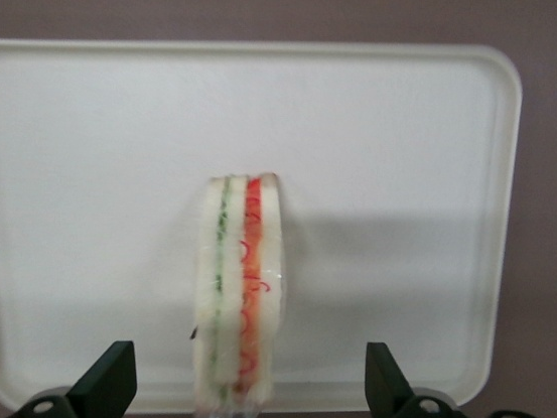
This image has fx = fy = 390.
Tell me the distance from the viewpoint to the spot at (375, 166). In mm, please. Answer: 278 millimetres
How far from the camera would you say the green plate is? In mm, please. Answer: no green plate in this image
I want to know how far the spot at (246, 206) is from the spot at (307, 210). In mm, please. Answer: 48 millimetres
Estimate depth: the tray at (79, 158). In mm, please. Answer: 273 millimetres
